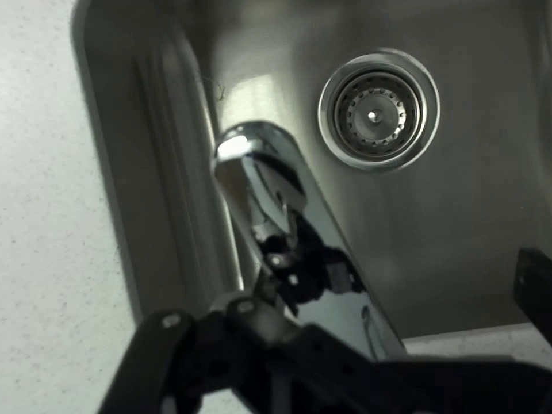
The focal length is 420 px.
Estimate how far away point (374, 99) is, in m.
0.419
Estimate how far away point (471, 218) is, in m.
0.405
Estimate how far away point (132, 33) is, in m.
0.343
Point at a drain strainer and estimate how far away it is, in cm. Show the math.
Location: (380, 110)
Opposite edges: (320, 125), (437, 98)
Apparent size = sqrt((437 - 320)**2 + (125 - 98)**2) = 120 px
Actual size ~ 11.5 cm
Distance from the camera = focal length * actual size / apparent size = 420 * 11.5 / 120 = 40.2 cm
